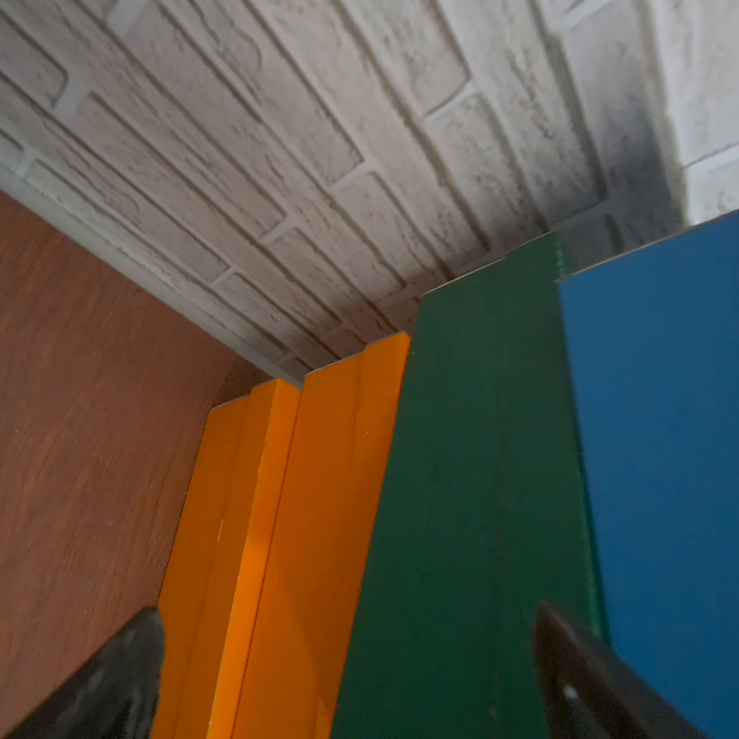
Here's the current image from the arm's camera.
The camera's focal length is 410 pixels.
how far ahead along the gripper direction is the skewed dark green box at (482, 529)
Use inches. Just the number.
3.6
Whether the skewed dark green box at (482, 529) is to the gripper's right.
yes
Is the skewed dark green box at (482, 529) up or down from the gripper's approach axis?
down
